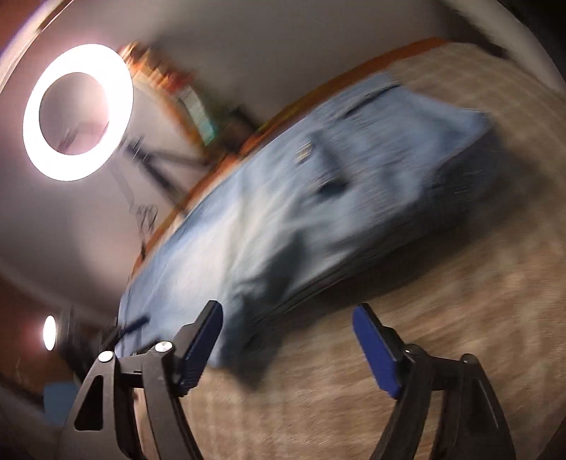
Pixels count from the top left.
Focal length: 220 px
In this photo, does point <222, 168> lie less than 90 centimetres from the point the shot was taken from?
Yep
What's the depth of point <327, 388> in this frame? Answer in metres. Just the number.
0.109
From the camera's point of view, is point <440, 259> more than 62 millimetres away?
Yep
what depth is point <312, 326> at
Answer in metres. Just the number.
0.137
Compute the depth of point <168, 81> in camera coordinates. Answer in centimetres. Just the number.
21.8
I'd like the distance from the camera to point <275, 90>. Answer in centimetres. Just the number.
34.0
